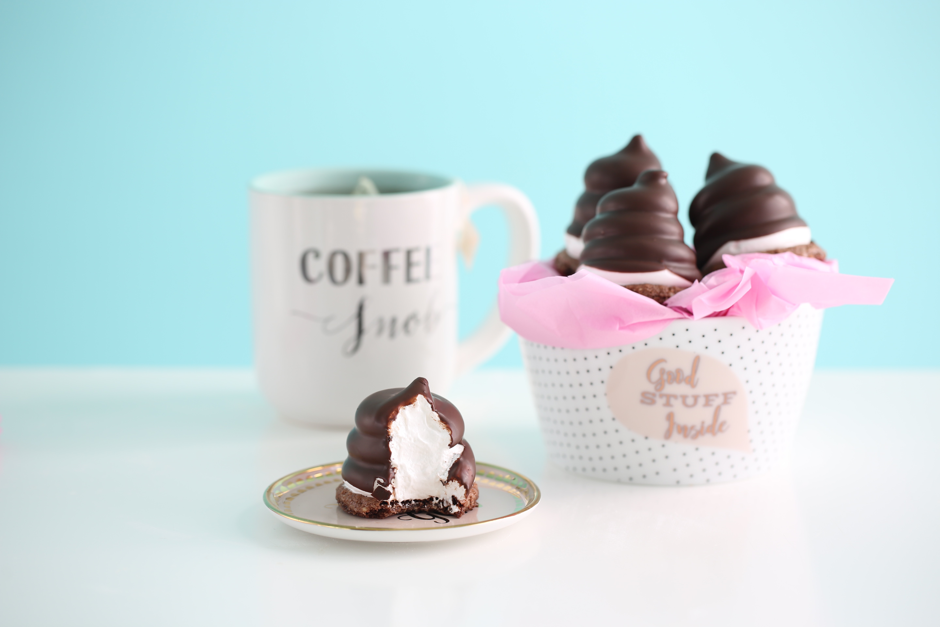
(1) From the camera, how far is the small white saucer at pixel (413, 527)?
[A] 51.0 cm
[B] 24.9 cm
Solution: A
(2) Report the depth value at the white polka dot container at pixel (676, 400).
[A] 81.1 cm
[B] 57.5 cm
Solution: B
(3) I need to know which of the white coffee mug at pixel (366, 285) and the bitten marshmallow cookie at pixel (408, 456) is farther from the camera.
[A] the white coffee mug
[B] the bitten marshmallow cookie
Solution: A
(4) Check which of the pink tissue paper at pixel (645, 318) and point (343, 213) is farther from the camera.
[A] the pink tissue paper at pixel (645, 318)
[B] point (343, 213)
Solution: B
